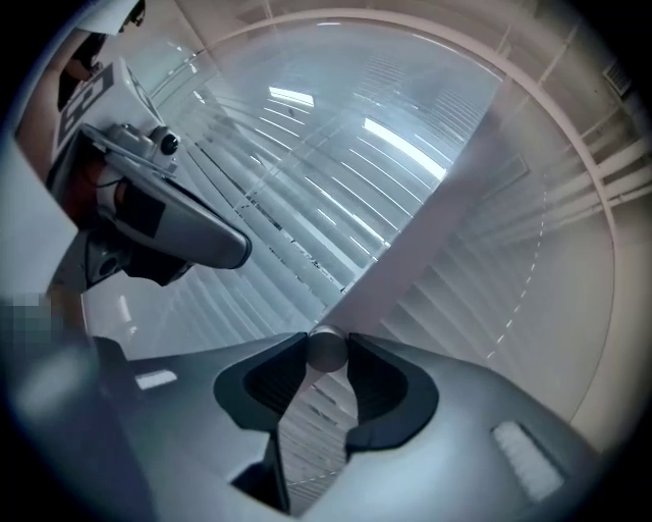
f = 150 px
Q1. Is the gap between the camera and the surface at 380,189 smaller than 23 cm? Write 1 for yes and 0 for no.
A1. 1

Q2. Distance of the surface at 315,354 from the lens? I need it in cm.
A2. 10.5 cm.

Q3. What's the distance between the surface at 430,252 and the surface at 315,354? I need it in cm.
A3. 12.5 cm.

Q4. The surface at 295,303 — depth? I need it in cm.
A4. 15.3 cm.

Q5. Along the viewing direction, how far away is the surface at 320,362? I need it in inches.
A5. 4.1 in.

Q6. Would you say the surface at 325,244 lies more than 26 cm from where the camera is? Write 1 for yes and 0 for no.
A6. 0

